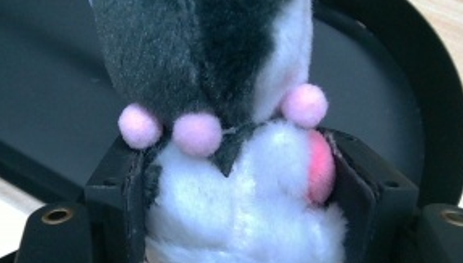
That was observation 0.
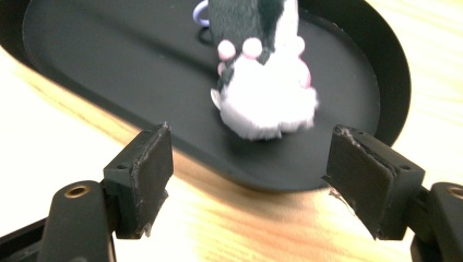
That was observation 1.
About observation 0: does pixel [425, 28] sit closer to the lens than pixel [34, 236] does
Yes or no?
No.
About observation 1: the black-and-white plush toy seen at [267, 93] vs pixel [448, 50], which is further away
Pixel [448, 50].
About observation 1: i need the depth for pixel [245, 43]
Approximately 12.4 centimetres.
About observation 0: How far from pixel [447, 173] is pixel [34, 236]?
Approximately 15.6 centimetres.
